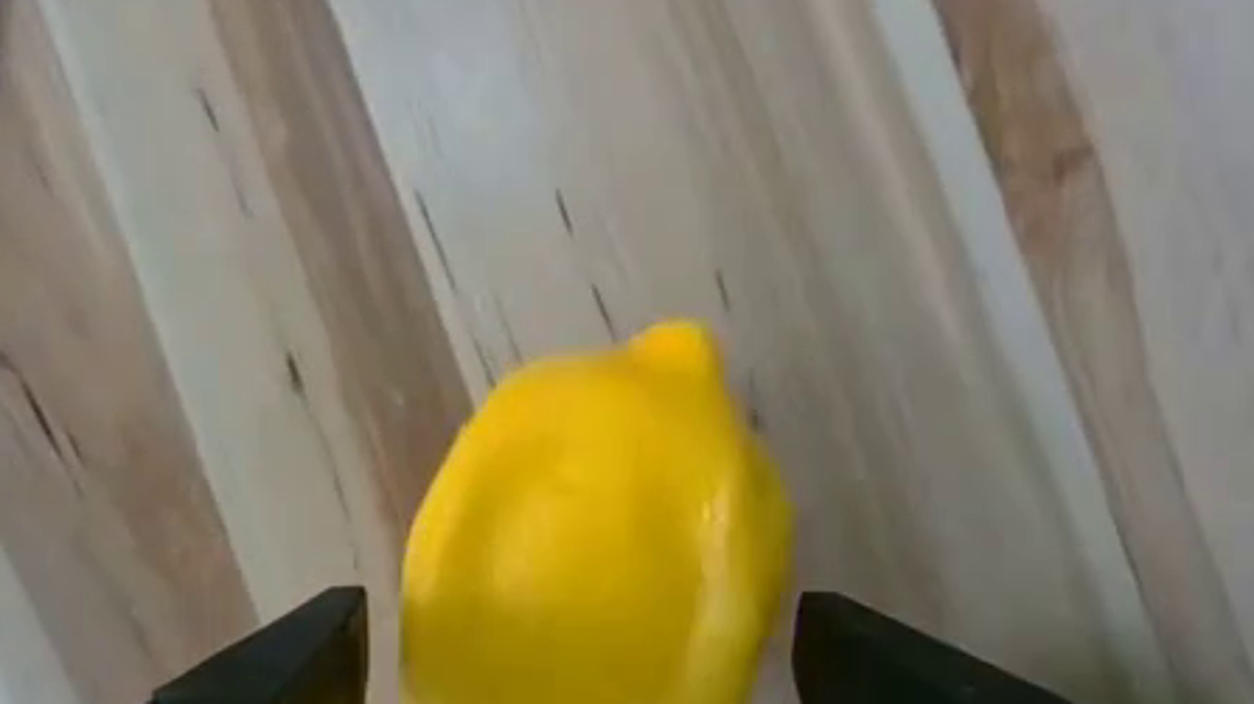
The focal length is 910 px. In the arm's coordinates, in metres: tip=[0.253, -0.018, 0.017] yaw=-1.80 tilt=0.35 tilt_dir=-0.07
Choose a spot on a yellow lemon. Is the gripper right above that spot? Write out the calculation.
Yellow lemon: at (593, 596)
Where the gripper would land: (600, 634)
Gap right in the image ≈ -0.001 m
Gap up in the image ≈ 0.006 m
Image right, in the arm's axes = (cos(yaw), sin(yaw)) = (cos(-1.80), sin(-1.80)) = (-0.227, -0.974)
Image up, in the arm's axes = (-sin(yaw), cos(yaw)) = (0.974, -0.227)
Move = gap right × image right + gap up × image up = -0.001 × (-0.227, -0.974) + 0.006 × (0.974, -0.227) = (0.006, 0.000) m
Target = tip + move = (0.253, -0.018) + (0.006, 0.000) = (0.259, -0.018) m
Distance to move = √(0.006² + 0.000²) = 0.006 m
Lined up (within 0.02 m)? 0.006 < 0.02, so yes
